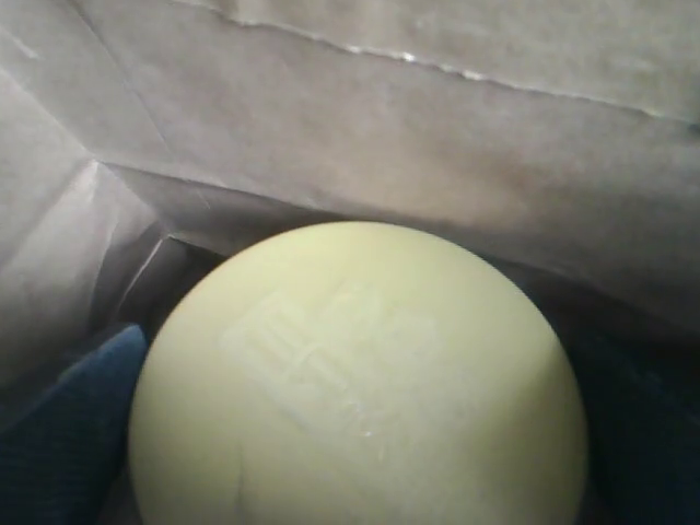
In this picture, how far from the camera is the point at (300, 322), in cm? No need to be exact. 9
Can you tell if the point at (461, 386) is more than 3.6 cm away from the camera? yes
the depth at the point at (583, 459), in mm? 84
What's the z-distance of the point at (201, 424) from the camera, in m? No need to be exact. 0.08
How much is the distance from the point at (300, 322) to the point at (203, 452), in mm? 25
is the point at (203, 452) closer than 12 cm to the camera yes
